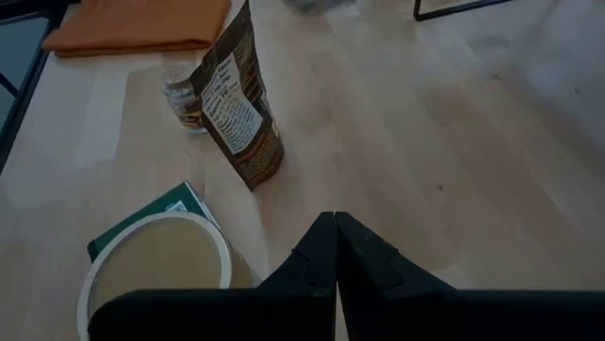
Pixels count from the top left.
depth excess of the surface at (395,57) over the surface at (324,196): 9.0 cm
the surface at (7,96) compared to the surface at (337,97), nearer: the surface at (337,97)
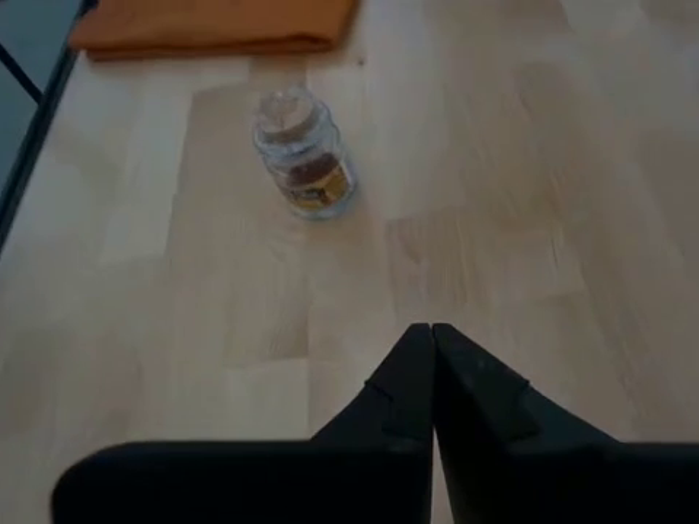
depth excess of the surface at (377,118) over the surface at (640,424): 12.0 cm
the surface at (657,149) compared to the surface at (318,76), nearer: the surface at (657,149)
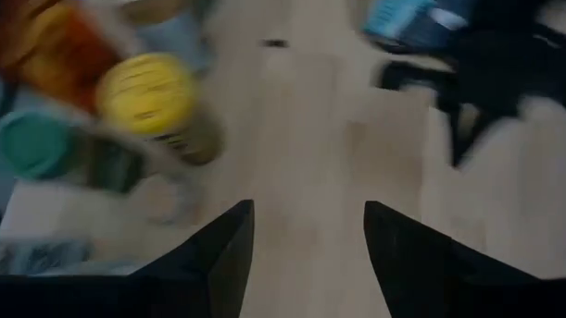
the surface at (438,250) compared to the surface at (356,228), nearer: the surface at (438,250)
